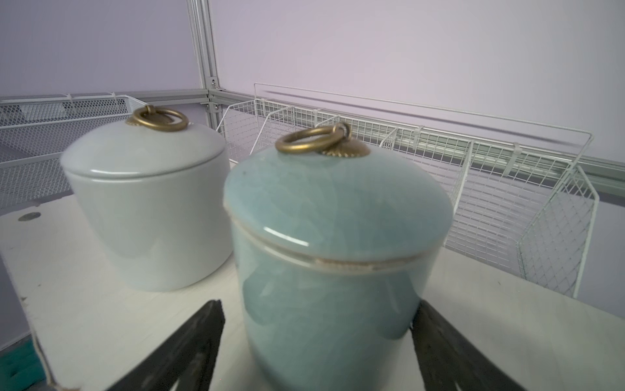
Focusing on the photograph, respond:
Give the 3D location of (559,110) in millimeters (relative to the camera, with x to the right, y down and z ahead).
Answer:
(289, -87, 257)

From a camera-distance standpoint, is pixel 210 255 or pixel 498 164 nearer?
pixel 210 255

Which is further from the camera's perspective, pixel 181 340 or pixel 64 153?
pixel 64 153

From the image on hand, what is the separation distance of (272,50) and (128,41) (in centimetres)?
31.7

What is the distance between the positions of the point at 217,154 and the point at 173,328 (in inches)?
3.55

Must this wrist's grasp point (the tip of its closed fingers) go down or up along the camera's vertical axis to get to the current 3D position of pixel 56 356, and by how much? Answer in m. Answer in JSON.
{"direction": "down", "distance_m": 0.023}

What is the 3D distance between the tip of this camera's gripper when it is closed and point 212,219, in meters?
0.077

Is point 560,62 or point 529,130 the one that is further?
point 529,130

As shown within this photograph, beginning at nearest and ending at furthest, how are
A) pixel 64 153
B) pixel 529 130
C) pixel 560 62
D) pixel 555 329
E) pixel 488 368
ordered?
1. pixel 488 368
2. pixel 64 153
3. pixel 555 329
4. pixel 560 62
5. pixel 529 130

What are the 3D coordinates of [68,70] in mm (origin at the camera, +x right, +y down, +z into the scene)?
(-477, -215, 423)

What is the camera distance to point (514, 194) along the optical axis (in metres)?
0.310

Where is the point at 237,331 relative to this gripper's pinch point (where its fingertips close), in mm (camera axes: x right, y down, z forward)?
(-42, 20, 23)

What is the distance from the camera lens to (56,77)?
414mm

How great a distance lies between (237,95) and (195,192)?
0.524 meters

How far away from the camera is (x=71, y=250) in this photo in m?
0.158

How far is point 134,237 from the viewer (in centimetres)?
11.0

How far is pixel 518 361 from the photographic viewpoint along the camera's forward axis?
0.114 metres

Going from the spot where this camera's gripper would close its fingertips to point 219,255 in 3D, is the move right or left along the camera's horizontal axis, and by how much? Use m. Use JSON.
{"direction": "left", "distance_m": 0.062}

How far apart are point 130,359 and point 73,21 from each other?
1.977 ft

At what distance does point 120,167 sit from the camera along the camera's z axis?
0.317ft

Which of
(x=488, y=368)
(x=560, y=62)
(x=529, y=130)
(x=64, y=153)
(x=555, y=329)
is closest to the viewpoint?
(x=488, y=368)

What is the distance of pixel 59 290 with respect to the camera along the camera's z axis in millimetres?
132

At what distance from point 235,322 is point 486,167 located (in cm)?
34.9

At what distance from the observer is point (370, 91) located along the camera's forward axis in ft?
1.232

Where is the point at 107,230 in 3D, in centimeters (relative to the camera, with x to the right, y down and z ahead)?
(-10.4, 1.9, 11.0)

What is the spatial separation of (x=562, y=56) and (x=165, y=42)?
718 millimetres

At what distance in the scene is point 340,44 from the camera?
38.0cm
